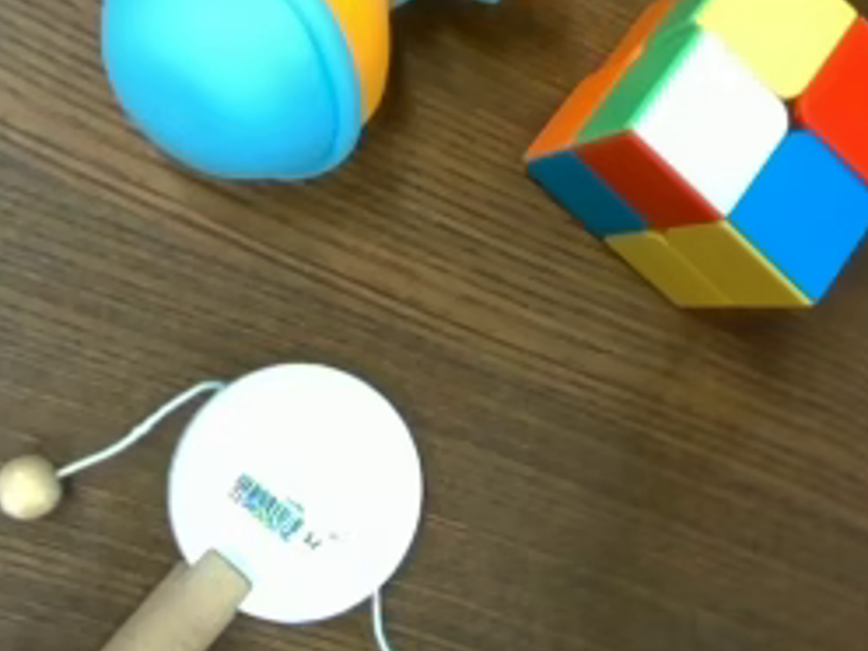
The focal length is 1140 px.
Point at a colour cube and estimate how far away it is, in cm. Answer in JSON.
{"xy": [722, 152], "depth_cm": 20.2}
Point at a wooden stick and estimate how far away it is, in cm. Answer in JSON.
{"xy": [187, 610], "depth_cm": 21.0}
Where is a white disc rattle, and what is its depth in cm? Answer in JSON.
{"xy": [295, 477], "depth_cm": 22.1}
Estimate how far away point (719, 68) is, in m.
0.20
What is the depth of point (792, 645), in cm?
25.9
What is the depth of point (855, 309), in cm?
26.7
